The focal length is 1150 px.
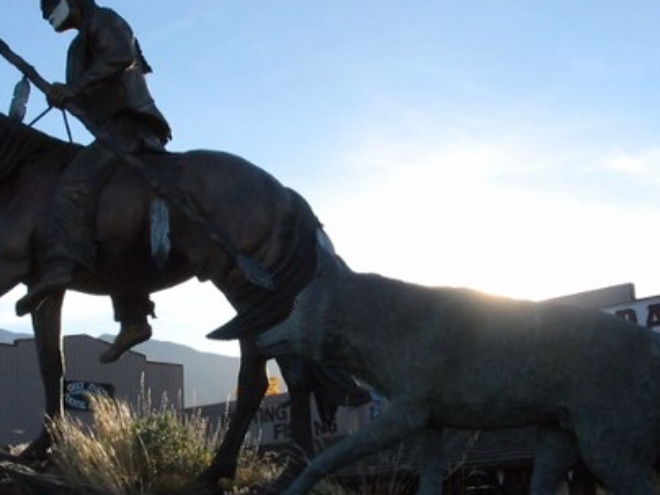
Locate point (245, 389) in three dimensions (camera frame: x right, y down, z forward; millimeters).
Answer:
(-526, 888, 7145)

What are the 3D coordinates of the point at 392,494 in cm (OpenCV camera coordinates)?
(35, 137, 637)

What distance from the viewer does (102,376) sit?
122 ft

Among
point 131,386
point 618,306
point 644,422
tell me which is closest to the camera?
point 644,422

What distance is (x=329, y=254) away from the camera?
5.84 metres

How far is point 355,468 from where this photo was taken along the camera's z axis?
15.7m

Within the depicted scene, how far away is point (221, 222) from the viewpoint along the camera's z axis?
709cm

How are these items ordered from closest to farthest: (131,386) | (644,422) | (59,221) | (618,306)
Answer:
(644,422) → (59,221) → (618,306) → (131,386)

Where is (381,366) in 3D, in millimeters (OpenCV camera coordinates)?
(243, 563, 5422)

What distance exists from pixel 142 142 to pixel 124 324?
129 cm

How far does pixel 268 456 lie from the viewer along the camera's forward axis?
817 cm

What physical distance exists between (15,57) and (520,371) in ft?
15.0

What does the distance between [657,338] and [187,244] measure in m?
3.18

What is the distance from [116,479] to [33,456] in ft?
3.82

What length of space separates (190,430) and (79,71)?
2600 millimetres

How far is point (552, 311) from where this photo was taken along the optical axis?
5399 mm

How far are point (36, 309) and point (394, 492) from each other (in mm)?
2949

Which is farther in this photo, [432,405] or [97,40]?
[97,40]

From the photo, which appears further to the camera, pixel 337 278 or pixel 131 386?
pixel 131 386

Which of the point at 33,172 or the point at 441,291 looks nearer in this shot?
the point at 441,291

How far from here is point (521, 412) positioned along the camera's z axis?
5.26m

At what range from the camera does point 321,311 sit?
18.2 feet

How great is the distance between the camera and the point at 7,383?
113ft
